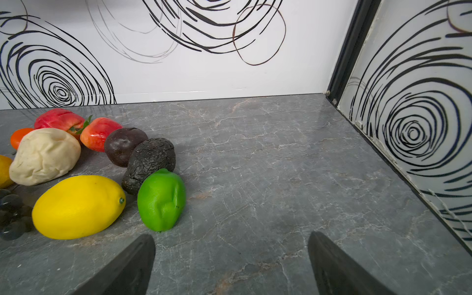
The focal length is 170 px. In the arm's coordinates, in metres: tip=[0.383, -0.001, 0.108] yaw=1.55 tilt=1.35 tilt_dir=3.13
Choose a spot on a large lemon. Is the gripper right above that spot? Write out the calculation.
Large lemon: pixel (79, 207)
Spot straight below the gripper: (236, 289)
Offset right in the image ≈ -0.162 m
Offset up in the image ≈ 0.053 m
Image right, in the arm's axes = (cos(yaw), sin(yaw)) = (cos(1.55), sin(1.55)) = (0.021, 1.000)
Image up, in the arm's axes = (-sin(yaw), cos(yaw)) = (-1.000, 0.021)
Move = offset right × image right + offset up × image up = -0.162 × (0.021, 1.000) + 0.053 × (-1.000, 0.021) = (-0.056, -0.161) m
Target = tip + move = (0.383, -0.001) + (-0.056, -0.161) = (0.327, -0.162) m
Length of the move = √((-0.056)² + (-0.161)²) = 0.170 m
Lined up (within 0.02 m)? 0.170 ≥ 0.02, so no
